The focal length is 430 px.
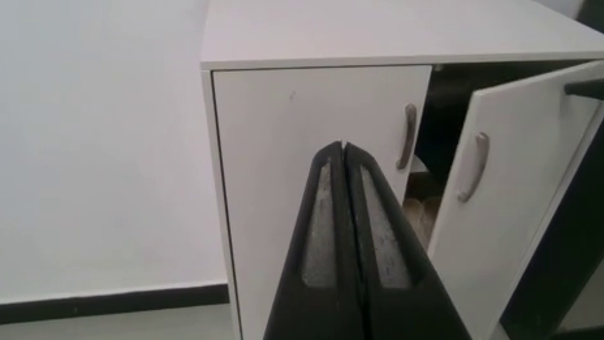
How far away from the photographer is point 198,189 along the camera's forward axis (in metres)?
0.848

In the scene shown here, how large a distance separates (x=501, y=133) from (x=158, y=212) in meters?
0.655

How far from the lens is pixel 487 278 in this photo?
70.2 cm

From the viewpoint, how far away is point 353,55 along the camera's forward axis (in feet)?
1.416

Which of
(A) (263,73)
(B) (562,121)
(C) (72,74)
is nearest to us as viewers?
(A) (263,73)

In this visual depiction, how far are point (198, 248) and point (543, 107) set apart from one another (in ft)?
2.376

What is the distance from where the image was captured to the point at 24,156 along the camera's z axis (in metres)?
0.753

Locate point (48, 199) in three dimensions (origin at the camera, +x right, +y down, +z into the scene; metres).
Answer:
(-0.479, 0.057, 0.814)

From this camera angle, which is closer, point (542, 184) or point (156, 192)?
point (542, 184)

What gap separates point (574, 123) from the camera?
540mm

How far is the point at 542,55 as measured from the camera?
465mm

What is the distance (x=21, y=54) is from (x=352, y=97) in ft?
1.719

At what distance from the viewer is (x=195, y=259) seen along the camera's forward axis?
965 mm

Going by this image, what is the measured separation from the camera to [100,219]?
0.859 meters

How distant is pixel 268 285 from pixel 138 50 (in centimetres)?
41.4

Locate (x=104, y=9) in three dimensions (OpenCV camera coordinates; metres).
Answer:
(-0.288, -0.234, 0.631)

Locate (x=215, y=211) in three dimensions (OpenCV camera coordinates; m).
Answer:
(-0.178, 0.086, 0.886)

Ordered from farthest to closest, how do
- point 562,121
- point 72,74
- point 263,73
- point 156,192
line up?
1. point 156,192
2. point 72,74
3. point 562,121
4. point 263,73

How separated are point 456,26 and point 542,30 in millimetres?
111

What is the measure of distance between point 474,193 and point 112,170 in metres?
0.623

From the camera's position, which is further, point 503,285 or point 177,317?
point 177,317

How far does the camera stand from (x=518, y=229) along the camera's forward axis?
64.5 cm

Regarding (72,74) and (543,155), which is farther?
(72,74)
